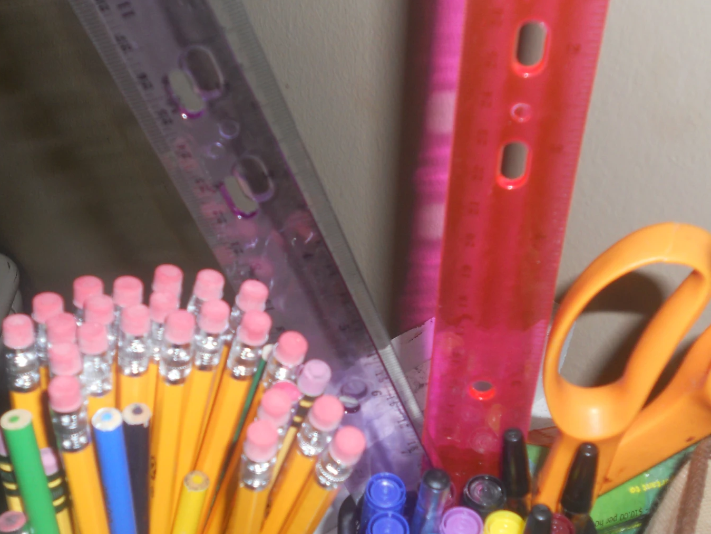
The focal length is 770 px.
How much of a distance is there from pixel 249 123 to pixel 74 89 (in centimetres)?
51

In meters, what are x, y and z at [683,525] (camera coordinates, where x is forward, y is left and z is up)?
(0.32, -0.14, -0.11)

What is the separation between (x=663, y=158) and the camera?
38 centimetres

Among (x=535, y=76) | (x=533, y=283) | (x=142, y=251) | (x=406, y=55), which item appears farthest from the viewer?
(x=142, y=251)

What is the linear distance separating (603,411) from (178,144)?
22 centimetres

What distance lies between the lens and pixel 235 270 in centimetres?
34

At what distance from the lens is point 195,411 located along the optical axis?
0.97 feet

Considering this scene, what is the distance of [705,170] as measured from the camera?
368 mm

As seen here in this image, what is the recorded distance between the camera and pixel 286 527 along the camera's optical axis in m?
0.30

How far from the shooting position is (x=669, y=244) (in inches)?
12.8

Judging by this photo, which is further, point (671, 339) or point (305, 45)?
point (305, 45)

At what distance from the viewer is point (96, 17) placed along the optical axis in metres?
0.27

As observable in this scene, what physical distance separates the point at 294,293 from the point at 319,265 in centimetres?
2

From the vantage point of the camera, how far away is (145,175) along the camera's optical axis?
2.40ft

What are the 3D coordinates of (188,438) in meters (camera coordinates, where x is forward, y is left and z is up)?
(0.30, 0.07, -0.07)

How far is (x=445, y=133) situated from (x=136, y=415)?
26 centimetres

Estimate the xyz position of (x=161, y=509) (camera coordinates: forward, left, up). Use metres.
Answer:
(0.30, 0.08, -0.10)

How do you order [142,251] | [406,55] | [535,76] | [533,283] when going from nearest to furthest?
[535,76] → [533,283] → [406,55] → [142,251]

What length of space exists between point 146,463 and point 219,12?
17 centimetres

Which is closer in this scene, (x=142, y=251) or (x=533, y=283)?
(x=533, y=283)

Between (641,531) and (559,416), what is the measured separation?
0.11m

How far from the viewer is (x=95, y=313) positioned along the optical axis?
0.89ft
